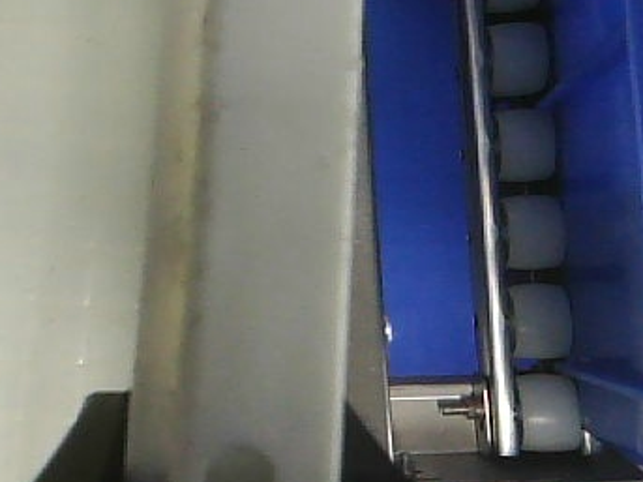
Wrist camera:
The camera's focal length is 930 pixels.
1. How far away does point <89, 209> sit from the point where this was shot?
29.6 cm
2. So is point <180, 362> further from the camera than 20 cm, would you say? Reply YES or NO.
NO
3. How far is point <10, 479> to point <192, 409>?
23.0 cm
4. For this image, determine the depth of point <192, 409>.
7.4 cm
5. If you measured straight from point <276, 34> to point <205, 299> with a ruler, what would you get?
2.3 cm
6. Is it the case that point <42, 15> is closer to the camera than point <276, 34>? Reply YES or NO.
NO
